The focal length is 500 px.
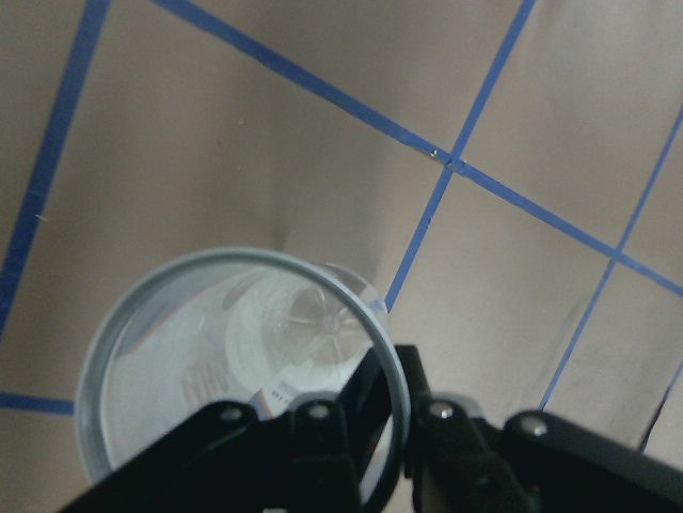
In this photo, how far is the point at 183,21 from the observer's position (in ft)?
0.878

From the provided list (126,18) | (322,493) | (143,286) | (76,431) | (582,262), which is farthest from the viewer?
(582,262)

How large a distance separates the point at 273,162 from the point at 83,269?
0.126 m

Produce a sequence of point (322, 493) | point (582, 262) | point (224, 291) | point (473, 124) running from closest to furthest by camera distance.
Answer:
1. point (322, 493)
2. point (224, 291)
3. point (473, 124)
4. point (582, 262)

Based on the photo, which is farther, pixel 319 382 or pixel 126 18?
pixel 319 382

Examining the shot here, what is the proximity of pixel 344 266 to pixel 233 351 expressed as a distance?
14.3cm

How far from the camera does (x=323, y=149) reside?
32.6cm

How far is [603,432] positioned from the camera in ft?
1.959

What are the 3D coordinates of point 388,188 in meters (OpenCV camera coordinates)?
(0.028, -0.047, 0.358)

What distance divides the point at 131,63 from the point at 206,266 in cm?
13.6

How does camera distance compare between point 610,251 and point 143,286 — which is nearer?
point 143,286

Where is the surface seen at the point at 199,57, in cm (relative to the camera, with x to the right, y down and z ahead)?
(-8.4, -10.9, 27.6)

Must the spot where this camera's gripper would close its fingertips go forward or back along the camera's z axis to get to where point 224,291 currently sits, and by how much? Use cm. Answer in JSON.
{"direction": "forward", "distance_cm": 5.5}

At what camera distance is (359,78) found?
1.061 ft

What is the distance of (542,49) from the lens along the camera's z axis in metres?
0.385

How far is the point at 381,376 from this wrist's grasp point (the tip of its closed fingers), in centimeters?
2.5

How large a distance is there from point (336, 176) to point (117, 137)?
0.135m

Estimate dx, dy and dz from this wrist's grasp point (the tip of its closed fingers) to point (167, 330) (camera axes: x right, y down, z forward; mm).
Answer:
(-85, -8, 41)

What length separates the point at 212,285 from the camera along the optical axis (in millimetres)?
209

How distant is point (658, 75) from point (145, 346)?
0.491m

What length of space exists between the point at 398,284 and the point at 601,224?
0.231m

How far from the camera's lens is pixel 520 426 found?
0.106 m

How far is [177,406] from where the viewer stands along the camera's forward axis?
211 millimetres

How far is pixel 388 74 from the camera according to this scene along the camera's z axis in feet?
1.089

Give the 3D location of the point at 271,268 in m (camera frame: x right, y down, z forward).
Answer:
(-0.035, 0.006, 0.225)

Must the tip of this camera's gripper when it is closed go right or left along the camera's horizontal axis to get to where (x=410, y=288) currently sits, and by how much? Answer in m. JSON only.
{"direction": "right", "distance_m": 0.036}
